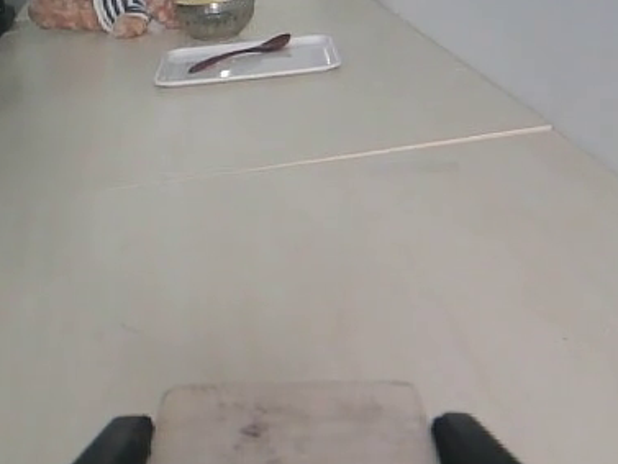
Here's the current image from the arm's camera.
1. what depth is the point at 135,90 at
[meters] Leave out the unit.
1.138
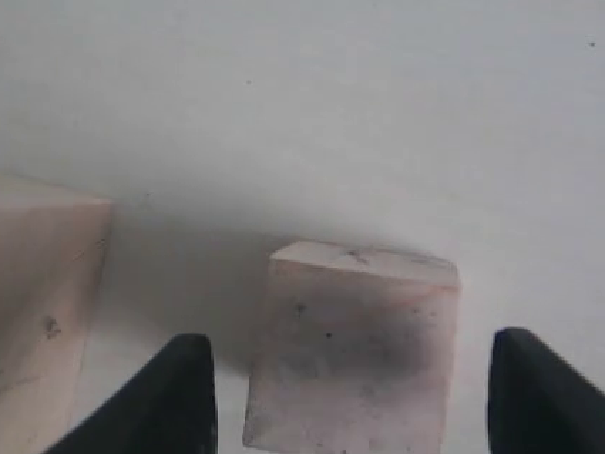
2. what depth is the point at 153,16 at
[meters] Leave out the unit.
0.190
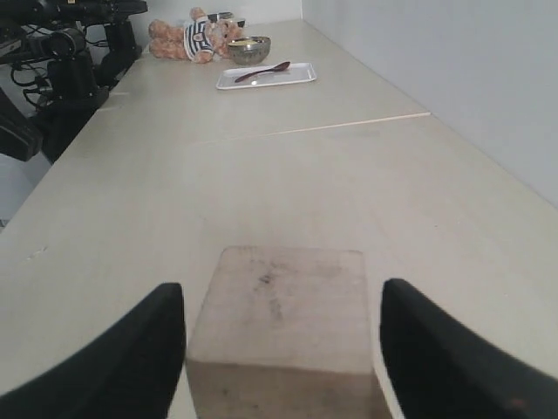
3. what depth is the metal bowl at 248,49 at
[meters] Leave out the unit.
1.369
